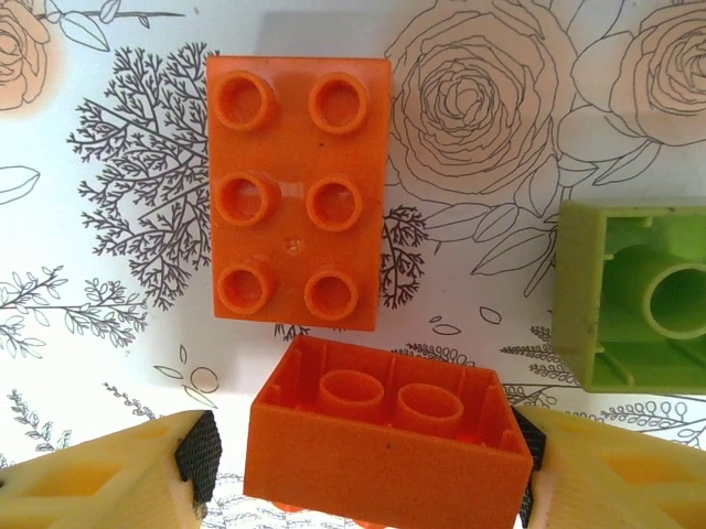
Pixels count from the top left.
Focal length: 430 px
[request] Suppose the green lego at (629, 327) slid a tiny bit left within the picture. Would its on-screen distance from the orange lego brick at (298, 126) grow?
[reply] No
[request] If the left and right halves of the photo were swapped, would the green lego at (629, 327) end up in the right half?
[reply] No
